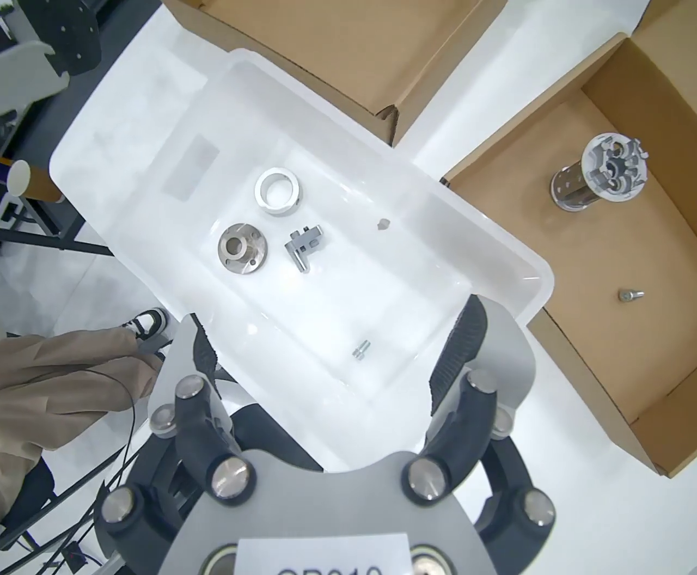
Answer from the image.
Looking through the camera, the small pin @ 361,348 is about 28.0 cm away.
The depth of the bracket @ 304,245 is 27.8 cm.
Between the point at 493,240 and the point at 545,424, the more distant from the lens is the point at 545,424.
A straight line from the point at 493,240 to the bracket @ 304,245 would be 17.7 cm long.
The small pin @ 361,348 lies at a distance from the point at 213,150 of about 24.4 cm.
The point at 348,331 appears at a camera distance of 28.3 cm.
The point at 545,424 and the point at 629,295 sit about 15.2 cm from each other.
